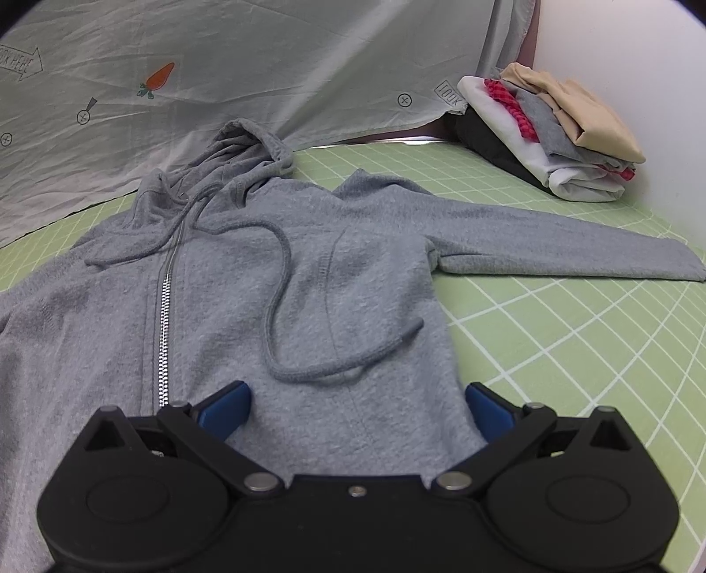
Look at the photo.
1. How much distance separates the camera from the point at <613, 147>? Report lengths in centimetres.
35.1 cm.
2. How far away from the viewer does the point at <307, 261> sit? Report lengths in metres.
0.211 m.
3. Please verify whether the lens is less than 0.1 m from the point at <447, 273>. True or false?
False.
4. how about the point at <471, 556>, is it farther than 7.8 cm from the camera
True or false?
False.
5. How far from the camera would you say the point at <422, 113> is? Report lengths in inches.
21.9 in.
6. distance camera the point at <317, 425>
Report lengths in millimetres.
134 mm.
